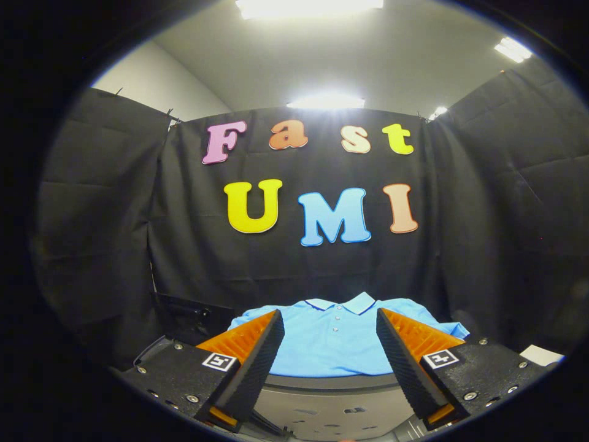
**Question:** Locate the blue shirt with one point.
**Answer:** (331,338)

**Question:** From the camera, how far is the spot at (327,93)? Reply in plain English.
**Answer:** 2.30 metres or so.

